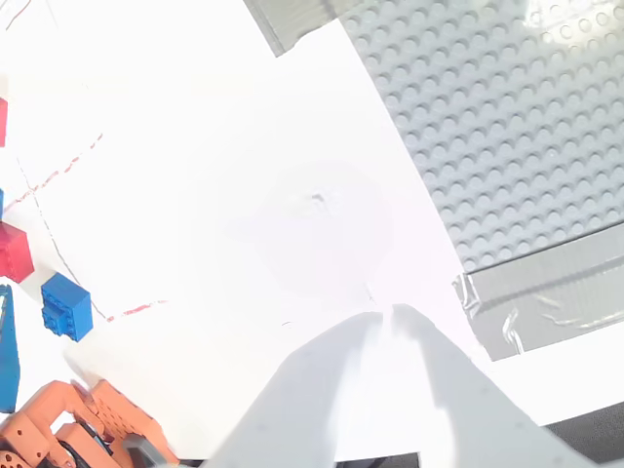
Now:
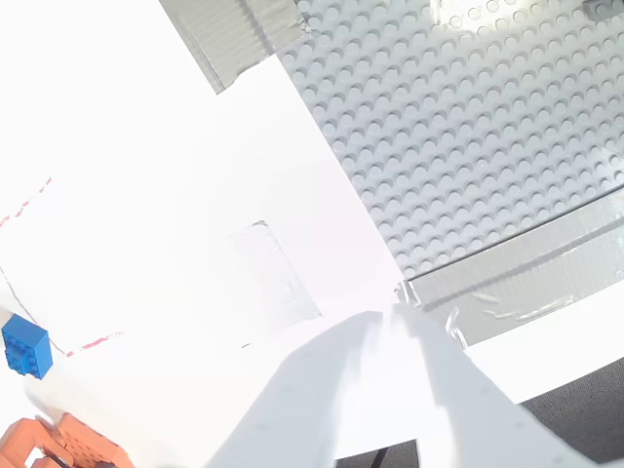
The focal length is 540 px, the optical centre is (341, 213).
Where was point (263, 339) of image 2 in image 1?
[310, 322]
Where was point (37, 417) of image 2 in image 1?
[72, 382]
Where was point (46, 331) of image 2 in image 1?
[88, 293]
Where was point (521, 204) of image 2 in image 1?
[591, 201]
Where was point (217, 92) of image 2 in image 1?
[277, 54]
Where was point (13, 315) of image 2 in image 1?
[55, 273]
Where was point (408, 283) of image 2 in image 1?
[467, 276]
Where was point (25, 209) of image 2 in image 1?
[74, 164]
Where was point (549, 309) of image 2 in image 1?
[610, 320]
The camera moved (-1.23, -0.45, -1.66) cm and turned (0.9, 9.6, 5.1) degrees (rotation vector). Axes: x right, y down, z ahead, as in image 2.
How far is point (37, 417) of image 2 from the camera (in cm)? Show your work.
In image 1: (72, 382)
Lens distortion: too large to triangulate
Depth ≈ 34.7 cm
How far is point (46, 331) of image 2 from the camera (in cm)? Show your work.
In image 1: (88, 293)
Lens distortion: too large to triangulate
Depth ≈ 28.8 cm
